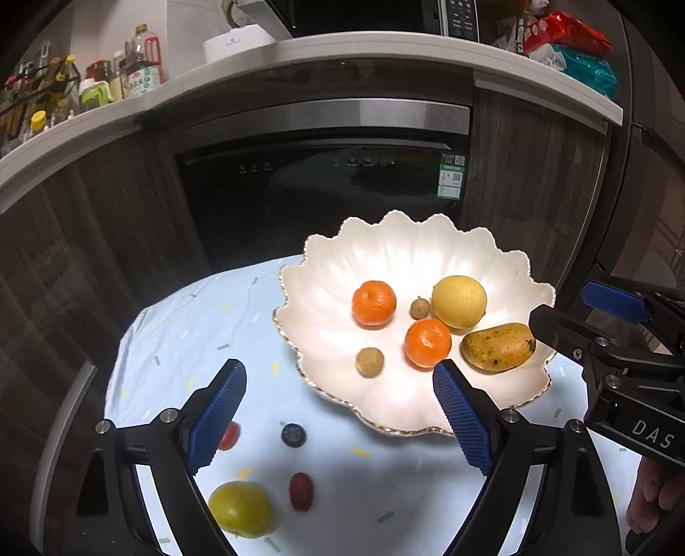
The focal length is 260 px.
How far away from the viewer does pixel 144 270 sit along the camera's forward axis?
0.455m

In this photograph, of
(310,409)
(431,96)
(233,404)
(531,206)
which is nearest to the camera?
(233,404)

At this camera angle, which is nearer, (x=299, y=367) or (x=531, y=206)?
(x=299, y=367)

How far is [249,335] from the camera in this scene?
283mm

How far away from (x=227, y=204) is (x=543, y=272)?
0.737 m

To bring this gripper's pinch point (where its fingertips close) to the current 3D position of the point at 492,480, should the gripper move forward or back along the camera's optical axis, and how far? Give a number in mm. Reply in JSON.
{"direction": "back", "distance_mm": 86}

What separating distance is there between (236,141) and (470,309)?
1.561 ft

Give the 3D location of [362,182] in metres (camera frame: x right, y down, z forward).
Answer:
(0.041, -0.194, 0.442)

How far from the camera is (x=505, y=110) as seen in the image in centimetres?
29.1

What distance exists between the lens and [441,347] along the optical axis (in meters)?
0.218

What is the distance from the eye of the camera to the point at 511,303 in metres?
0.257

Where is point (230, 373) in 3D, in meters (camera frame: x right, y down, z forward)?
(-0.043, 0.033, 0.095)

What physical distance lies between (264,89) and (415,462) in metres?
0.547

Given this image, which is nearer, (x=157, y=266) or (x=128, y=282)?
(x=128, y=282)

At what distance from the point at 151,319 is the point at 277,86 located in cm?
41.7

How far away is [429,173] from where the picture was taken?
1.328 feet

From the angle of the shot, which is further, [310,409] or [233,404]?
[310,409]

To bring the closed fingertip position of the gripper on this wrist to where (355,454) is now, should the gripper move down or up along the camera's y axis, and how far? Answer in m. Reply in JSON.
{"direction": "down", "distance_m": 0.100}

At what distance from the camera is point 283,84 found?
330mm

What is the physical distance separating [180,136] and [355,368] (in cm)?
55.0

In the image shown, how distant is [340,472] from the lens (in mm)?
175

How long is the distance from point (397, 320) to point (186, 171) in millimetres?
525

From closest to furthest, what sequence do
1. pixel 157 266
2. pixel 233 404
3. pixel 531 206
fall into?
pixel 233 404
pixel 531 206
pixel 157 266

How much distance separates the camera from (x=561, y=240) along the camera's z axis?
416mm

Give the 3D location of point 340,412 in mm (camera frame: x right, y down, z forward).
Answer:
(0, 107, 216)

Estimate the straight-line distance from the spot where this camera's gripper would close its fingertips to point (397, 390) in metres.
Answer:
0.116

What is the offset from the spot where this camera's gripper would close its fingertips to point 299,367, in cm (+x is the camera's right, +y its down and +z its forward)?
(-2.7, 1.8, 4.6)
